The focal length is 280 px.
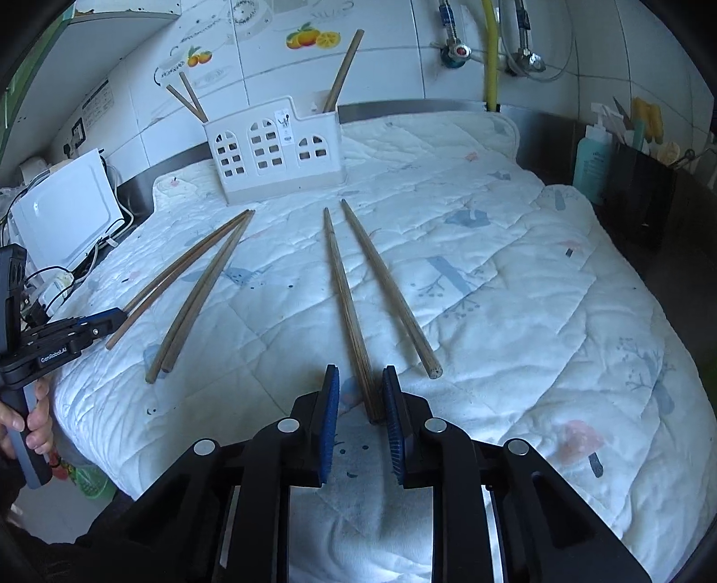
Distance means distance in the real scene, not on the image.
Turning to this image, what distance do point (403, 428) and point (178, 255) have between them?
1.048 feet

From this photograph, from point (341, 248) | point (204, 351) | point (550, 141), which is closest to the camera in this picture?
point (204, 351)

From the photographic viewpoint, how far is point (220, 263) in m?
0.233

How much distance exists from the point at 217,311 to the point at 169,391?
71mm

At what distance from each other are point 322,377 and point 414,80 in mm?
500

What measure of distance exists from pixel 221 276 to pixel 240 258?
26 millimetres

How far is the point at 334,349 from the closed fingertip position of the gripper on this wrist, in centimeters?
2.5

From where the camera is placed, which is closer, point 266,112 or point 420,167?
point 266,112

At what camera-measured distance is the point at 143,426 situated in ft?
0.379

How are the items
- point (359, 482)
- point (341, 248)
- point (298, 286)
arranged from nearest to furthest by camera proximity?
point (359, 482) < point (298, 286) < point (341, 248)

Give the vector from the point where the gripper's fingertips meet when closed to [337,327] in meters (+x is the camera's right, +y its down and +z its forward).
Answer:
(-0.012, -0.024, 0.028)

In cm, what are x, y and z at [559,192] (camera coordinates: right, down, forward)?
(23.9, -13.4, 24.1)

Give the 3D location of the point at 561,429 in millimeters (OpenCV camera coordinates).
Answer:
(90, 55, 88)

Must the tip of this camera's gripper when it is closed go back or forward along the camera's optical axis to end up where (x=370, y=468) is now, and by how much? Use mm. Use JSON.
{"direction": "back", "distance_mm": 34}

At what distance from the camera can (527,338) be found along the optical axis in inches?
5.03

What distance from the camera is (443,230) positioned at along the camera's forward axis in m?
0.223

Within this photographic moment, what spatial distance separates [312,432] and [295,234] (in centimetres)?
21.4

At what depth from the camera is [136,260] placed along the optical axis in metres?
0.301

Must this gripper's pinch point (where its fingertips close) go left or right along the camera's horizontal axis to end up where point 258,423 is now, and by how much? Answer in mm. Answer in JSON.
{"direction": "left", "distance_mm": 48}

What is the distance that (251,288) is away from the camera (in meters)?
0.200

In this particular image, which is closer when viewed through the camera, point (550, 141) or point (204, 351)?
point (204, 351)

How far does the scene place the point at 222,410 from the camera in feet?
0.404

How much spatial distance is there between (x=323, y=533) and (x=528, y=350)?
128mm

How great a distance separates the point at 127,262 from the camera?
30.9cm

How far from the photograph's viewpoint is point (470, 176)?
335 millimetres

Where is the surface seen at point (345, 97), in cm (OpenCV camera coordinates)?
(-2.1, -37.5, 39.5)

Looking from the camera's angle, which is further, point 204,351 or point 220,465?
point 204,351
